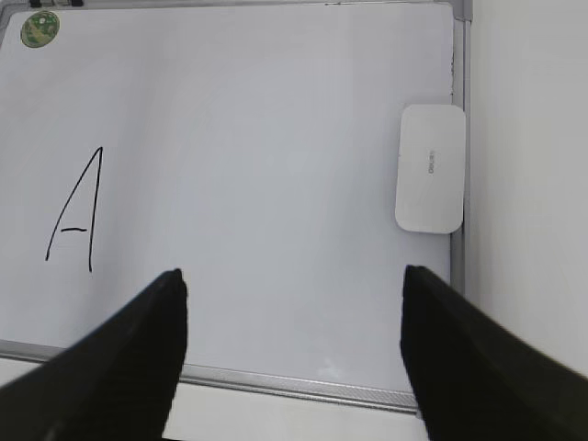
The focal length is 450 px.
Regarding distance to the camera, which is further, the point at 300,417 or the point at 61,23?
the point at 61,23

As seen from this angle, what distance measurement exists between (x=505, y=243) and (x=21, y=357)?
508mm

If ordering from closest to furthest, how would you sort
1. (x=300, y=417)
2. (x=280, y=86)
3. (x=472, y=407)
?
(x=472, y=407)
(x=300, y=417)
(x=280, y=86)

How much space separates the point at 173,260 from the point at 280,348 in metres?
0.146

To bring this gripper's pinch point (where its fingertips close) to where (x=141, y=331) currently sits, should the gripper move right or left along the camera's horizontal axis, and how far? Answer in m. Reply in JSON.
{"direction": "left", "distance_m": 0.029}

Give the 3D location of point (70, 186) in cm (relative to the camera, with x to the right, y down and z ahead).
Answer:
(-25.8, -2.0, 51.9)

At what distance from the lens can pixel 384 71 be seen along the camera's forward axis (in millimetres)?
488

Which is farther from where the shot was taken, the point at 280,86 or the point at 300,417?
the point at 280,86

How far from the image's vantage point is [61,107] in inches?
21.46

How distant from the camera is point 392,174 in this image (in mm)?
460

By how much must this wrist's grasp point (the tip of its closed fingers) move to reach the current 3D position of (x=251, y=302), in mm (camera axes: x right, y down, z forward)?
(-44, 74, 332)

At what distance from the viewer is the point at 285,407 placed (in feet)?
1.406

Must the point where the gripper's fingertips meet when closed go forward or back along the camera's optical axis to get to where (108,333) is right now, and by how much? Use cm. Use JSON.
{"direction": "back", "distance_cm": 3.5}

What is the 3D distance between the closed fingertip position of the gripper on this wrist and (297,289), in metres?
0.333

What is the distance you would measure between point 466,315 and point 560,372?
0.021 meters

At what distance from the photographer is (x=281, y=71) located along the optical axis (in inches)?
20.01

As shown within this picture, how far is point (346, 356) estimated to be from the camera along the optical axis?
0.426 metres

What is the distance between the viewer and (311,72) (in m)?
0.502

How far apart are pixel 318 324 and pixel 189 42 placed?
1.166 ft

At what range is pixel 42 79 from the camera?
559 mm

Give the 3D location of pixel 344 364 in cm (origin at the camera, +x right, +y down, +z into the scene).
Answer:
(4.6, 15.1, 42.5)

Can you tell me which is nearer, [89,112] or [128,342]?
[128,342]

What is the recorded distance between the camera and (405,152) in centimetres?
45.6

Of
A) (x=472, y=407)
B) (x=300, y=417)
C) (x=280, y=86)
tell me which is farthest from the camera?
(x=280, y=86)

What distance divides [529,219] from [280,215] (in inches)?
9.50

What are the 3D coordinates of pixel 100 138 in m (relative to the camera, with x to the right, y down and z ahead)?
(-0.227, -0.076, 0.527)

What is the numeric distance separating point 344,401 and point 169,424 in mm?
173
